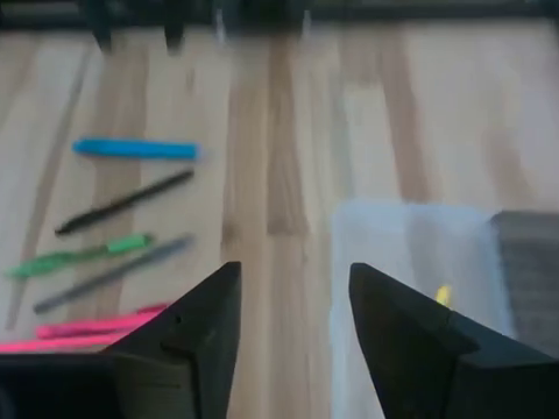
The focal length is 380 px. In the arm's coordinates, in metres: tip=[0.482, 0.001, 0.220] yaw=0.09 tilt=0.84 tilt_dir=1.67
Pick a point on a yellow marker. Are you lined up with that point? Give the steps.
Yellow marker: at (444, 291)
Spot straight below the gripper: (276, 360)
Gap right in the picture ~ 0.142 m
Gap up in the picture ~ 0.053 m
Picture right, in the arm's axes = (cos(yaw), sin(yaw)) = (cos(0.09), sin(0.09)) = (0.996, 0.090)
Picture up, in the arm's axes = (-sin(yaw), cos(yaw)) = (-0.090, 0.996)
Move = gap right * picture right + gap up * picture up = 0.142 * (0.996, 0.090) + 0.053 * (-0.090, 0.996) = (0.137, 0.066) m
Goal = tip + move = (0.482, 0.001) + (0.137, 0.066) = (0.619, 0.067) m
Distance to move = sqrt(0.137**2 + 0.066**2) = 0.152 m
Lined up (within 0.02 m)? 0.152 >= 0.02, so no
